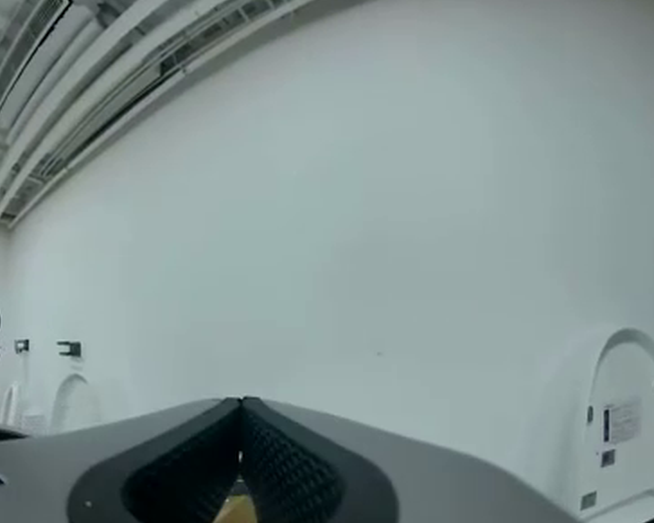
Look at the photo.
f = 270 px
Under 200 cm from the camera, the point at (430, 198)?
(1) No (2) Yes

2

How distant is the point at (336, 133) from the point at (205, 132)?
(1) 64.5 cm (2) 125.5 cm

1

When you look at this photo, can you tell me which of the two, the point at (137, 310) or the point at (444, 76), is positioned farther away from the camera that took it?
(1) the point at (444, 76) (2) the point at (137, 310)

2

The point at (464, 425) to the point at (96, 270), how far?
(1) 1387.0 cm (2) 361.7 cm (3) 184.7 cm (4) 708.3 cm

3

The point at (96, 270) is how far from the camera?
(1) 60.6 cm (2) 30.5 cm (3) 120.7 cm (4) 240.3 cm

3

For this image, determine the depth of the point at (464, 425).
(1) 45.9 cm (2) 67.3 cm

2

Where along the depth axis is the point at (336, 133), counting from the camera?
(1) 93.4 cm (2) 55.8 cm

1

